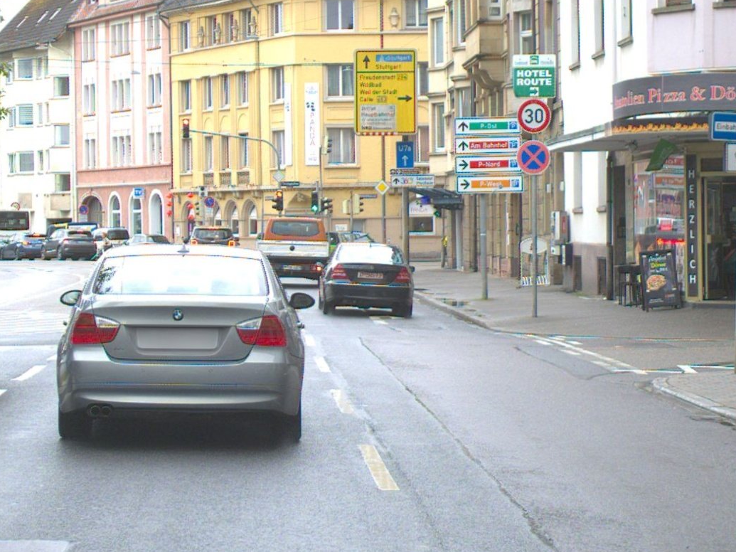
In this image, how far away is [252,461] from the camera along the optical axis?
16.1 m

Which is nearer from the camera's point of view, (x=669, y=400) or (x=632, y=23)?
(x=669, y=400)

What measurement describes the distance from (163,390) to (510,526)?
397 cm

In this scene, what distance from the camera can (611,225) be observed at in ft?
176

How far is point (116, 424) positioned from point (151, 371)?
24.9 inches

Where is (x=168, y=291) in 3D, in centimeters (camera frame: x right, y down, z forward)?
(-139, 10, 1689)

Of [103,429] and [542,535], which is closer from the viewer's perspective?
[542,535]

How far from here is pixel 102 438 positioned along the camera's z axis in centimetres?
1693

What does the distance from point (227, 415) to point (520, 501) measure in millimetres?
2931

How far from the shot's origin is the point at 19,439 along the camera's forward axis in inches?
684

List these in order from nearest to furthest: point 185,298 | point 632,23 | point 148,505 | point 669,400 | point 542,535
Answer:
point 542,535
point 148,505
point 185,298
point 669,400
point 632,23

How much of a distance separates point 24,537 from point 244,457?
14.3 feet

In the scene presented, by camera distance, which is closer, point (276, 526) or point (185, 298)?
point (276, 526)

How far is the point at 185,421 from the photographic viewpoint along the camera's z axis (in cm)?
1670

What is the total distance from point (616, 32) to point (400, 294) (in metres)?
10.4

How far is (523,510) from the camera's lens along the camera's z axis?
1333 centimetres

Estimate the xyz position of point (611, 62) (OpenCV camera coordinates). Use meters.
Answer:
(5.31, -4.62, 53.26)

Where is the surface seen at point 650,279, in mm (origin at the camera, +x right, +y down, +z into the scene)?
(5241, 57, 45511)

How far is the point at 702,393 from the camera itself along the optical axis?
23.6 m

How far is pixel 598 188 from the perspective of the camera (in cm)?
5637

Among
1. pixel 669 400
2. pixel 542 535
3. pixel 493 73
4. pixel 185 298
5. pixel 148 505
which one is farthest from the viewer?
pixel 493 73

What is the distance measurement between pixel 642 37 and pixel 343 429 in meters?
31.2

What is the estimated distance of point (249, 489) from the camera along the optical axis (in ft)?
46.7
